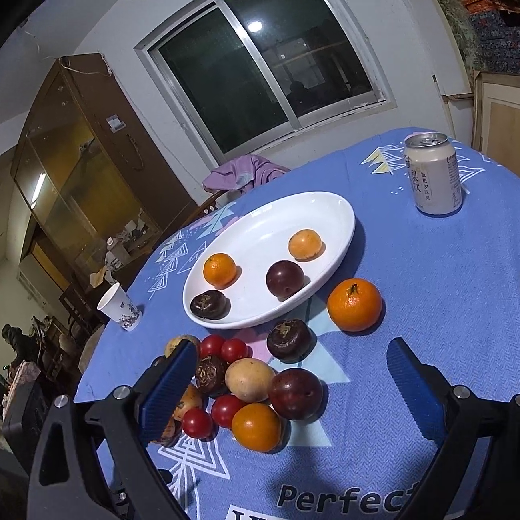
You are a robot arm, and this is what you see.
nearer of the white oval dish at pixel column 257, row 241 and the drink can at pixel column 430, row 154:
the drink can
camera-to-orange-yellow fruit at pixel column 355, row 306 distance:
18.5 centimetres
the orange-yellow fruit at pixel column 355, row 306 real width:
4.4 centimetres
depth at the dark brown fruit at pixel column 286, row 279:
24.3 centimetres
